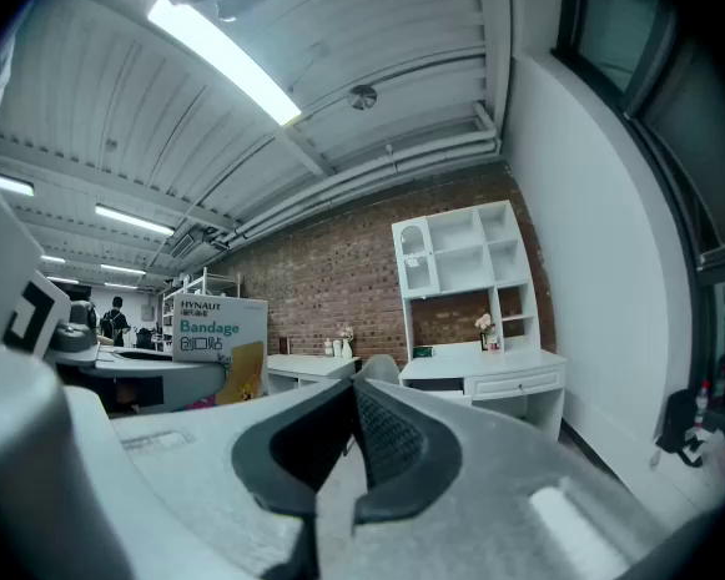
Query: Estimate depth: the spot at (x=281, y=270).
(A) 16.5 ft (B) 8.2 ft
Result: B
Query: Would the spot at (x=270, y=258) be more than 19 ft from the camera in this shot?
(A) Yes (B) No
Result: B
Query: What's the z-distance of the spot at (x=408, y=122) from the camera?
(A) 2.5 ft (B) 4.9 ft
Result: B
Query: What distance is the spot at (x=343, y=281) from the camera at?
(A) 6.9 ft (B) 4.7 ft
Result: A
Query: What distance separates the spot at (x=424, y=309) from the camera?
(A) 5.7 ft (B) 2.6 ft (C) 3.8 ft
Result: A
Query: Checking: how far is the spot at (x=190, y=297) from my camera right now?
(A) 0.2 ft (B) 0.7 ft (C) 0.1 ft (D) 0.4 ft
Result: D
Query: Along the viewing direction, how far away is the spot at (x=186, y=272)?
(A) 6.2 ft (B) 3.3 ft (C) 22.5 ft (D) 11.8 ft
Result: D
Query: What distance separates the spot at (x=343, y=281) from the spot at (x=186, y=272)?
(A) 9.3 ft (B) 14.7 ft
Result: B
